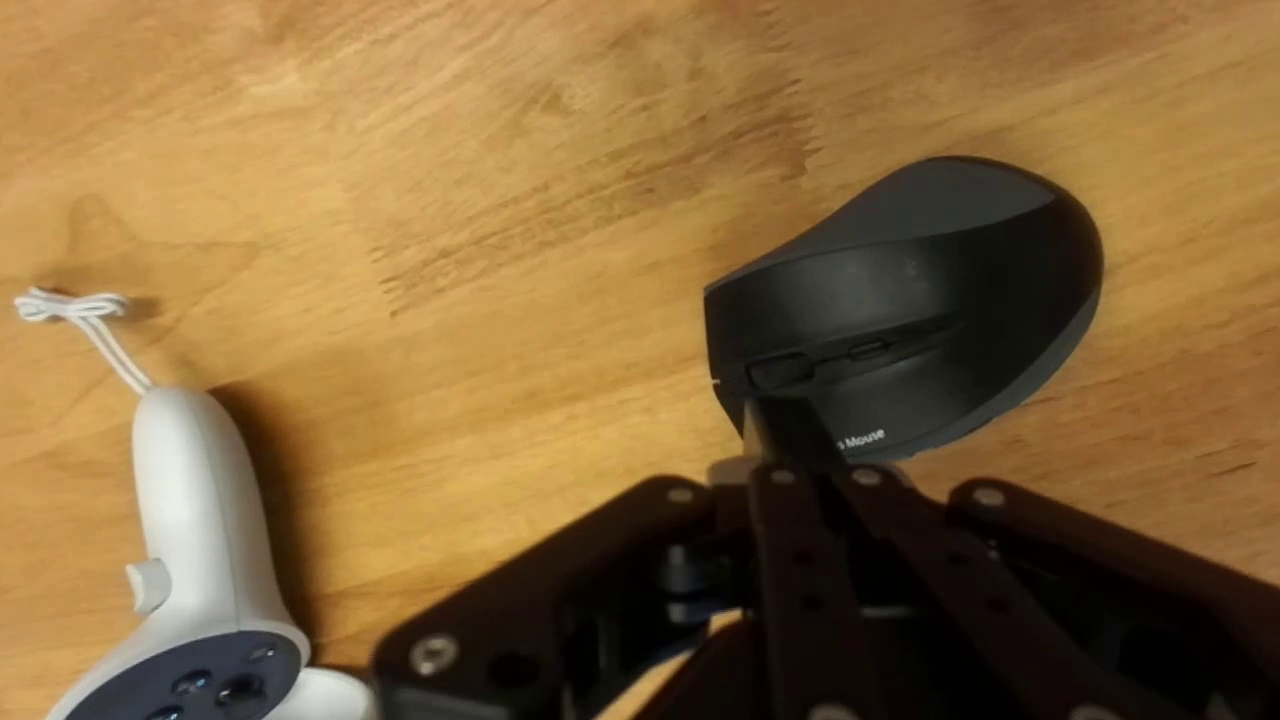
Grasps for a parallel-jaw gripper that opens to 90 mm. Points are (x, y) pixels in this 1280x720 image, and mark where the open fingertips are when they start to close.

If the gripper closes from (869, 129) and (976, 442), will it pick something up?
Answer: Yes

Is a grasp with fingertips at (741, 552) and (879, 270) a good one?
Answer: No

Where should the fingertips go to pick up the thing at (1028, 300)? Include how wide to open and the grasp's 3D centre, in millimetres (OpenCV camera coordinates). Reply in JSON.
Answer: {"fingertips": [[840, 146], [938, 450]], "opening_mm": 87, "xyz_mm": [67, -16, 197]}

